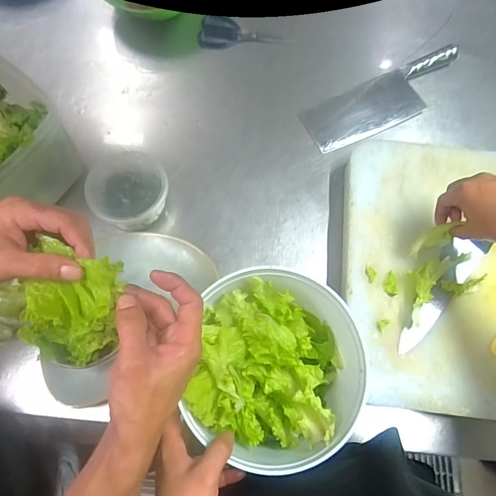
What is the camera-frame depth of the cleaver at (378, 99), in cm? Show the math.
Opposite edges: (302, 125), (457, 55)
True size parallel to the image plane ≈ 30.3 cm
Apparent size = √((457 − 302)² + (125 − 55)²) = 170 px
Focal length ≈ 380 px
Depth = focal length × true size / apparent size = 380 × 30.3 / 170 = 67.7 cm
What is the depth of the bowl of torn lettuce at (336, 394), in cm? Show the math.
Opposite edges: (273, 267), (273, 475)
True size parallel to the image plane ≈ 24.8 cm
Apparent size = 475 − 267 = 208 px
Depth = focal length × true size / apparent size = 380 × 24.8 / 208 = 45.3 cm
